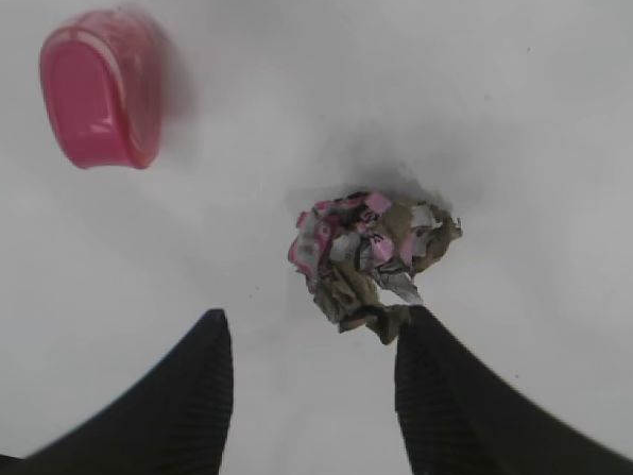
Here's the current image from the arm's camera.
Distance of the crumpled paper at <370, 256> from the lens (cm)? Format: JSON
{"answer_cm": 15.8}
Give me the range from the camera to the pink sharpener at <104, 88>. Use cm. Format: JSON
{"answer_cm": 11.8}
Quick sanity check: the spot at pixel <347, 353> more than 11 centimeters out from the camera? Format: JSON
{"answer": true}
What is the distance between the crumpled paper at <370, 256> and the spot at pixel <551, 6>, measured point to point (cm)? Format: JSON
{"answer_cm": 8.8}
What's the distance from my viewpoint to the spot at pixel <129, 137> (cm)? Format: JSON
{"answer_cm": 12.7}
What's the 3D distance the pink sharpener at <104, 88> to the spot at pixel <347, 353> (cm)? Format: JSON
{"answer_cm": 12.2}
